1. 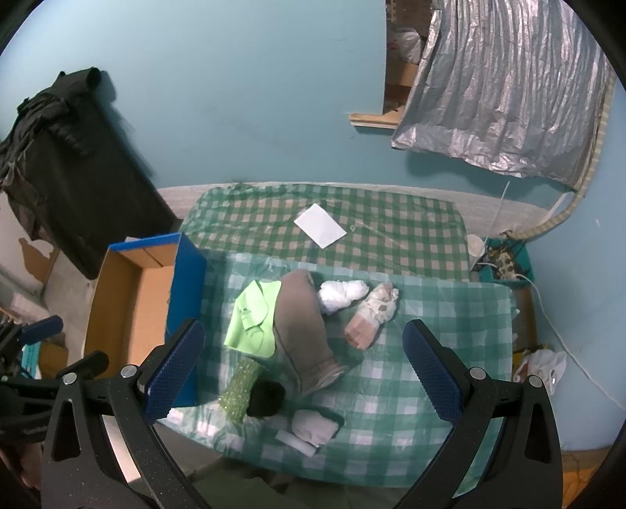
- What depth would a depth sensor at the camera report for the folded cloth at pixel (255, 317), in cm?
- Around 41 centimeters
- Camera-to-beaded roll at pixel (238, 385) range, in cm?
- Around 33 centimeters
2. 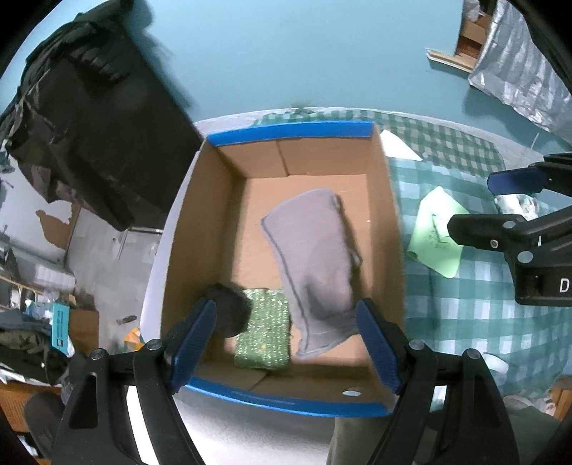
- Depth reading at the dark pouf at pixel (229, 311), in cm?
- Around 25 centimeters
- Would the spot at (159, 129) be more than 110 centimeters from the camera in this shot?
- No
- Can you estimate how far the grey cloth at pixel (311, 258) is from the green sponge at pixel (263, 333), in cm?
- Around 12 centimeters
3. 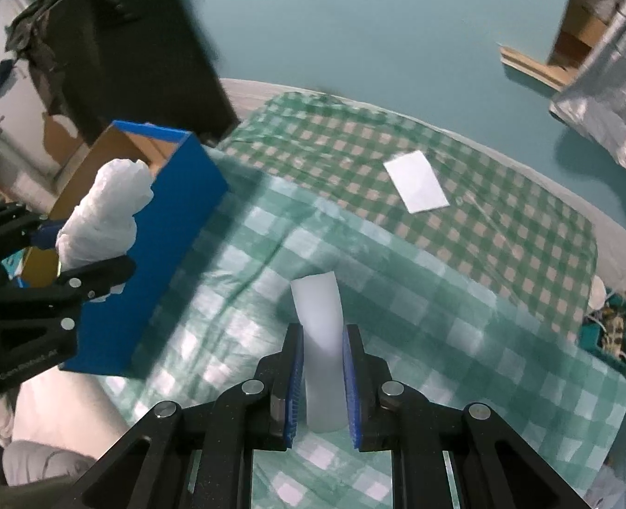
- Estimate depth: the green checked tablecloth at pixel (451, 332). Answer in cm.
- Around 26 centimeters
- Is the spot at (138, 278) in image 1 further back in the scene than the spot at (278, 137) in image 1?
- No
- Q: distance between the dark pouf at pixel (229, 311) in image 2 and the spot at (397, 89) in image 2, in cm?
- Around 89 centimeters
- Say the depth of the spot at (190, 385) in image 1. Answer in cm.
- Around 35 centimeters
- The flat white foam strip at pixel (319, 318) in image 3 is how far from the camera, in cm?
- Around 12 centimeters
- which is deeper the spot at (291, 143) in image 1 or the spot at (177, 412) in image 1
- The spot at (291, 143) in image 1
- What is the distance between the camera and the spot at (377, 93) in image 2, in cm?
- Around 65 centimeters
